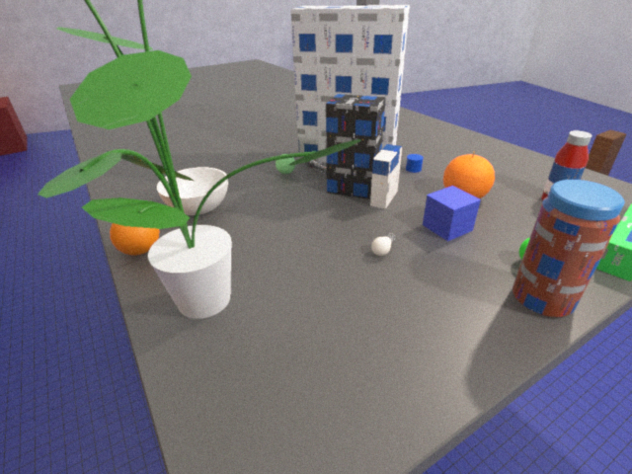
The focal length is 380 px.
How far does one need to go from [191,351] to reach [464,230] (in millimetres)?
420

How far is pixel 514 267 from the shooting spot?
0.52m

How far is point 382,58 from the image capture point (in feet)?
2.18

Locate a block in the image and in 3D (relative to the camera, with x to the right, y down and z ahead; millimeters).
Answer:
(450, 212), at (194, -35, 549)

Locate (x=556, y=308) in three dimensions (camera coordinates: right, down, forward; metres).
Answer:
(0.270, 0.080, 0.428)

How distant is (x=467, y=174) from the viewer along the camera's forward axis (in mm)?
622

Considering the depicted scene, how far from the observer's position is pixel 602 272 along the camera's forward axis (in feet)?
1.66

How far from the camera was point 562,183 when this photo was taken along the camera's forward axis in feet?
1.32

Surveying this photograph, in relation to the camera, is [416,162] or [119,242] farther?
[416,162]

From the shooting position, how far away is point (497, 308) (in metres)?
0.46

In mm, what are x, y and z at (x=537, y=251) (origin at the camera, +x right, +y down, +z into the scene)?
(241, 16, 415)

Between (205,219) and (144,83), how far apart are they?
0.40 metres

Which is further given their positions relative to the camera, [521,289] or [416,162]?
[416,162]

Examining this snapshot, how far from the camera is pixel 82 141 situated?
3.178 ft

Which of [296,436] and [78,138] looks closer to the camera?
[296,436]

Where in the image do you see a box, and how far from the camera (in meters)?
(360, 156), 0.644 meters

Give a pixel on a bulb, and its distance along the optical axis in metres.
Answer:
(382, 244), 0.530 metres

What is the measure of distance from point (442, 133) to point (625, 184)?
0.39 meters

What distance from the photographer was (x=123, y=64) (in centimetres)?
25.2

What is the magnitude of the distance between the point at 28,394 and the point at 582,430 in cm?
146.8

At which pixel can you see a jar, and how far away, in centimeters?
(566, 246), 38.7 centimeters
